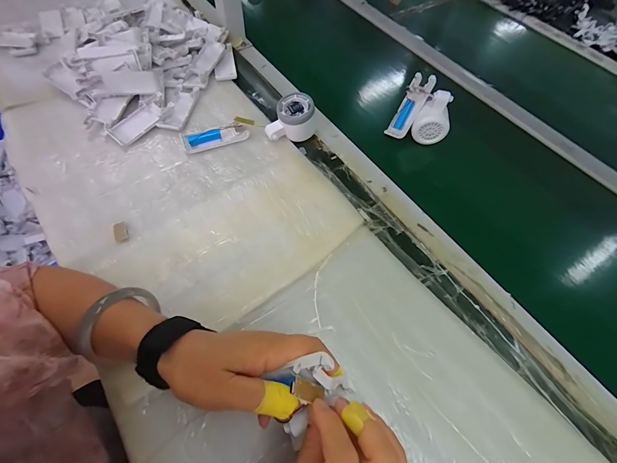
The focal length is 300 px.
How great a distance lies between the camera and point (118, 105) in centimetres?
48.9

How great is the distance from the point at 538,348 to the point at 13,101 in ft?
2.774

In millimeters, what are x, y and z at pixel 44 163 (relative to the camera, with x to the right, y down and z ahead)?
(-384, -98, 438)

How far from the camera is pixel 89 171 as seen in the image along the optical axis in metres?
0.443

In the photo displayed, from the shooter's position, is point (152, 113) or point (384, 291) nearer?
point (384, 291)

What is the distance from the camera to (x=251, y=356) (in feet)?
0.724

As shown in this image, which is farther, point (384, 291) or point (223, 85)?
point (223, 85)

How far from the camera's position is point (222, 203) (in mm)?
424

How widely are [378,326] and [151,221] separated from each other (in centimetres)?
32.4

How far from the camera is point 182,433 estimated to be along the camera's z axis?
29.2cm

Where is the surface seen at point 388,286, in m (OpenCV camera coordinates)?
(0.102, 0.070, 0.384)

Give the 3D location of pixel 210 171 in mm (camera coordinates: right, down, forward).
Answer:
(-148, -90, 454)

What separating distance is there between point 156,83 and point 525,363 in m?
0.653

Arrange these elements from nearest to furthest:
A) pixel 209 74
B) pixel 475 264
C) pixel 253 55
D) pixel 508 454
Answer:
pixel 508 454
pixel 475 264
pixel 209 74
pixel 253 55

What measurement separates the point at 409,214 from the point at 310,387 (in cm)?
30.0

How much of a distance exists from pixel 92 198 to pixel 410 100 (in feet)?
1.660

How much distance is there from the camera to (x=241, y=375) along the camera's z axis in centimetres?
21.5

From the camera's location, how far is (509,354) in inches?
13.77

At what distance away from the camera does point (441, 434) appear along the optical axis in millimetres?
306

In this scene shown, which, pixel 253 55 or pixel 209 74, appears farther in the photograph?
pixel 253 55

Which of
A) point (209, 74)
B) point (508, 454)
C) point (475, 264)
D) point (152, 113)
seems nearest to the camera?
point (508, 454)

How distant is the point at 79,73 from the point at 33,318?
0.451 metres

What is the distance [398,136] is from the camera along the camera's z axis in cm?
51.7
